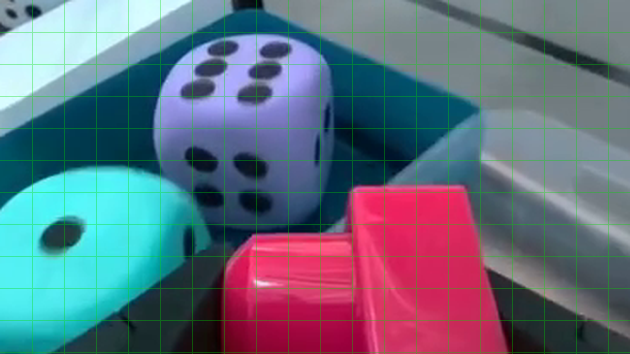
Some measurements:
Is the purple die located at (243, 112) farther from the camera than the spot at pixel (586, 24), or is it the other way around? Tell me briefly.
The spot at pixel (586, 24).
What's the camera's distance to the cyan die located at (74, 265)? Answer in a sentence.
Its depth is about 19.4 cm.
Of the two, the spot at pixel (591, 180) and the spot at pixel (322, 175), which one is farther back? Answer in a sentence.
The more distant is the spot at pixel (322, 175).
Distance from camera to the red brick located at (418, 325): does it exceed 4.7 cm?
yes
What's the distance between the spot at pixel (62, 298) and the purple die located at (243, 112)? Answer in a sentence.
I get 11.1 cm.
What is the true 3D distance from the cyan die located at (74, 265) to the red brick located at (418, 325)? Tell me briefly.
Roughly 15.5 cm in a straight line.
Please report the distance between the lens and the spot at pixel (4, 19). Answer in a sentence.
I'd estimate 41.9 cm.
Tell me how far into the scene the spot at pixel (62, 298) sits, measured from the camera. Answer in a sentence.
It's about 18.5 cm away.
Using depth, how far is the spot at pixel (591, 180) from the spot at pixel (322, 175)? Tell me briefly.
Looks like 12.4 cm.
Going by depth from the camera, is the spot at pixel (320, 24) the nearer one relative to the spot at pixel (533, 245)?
no
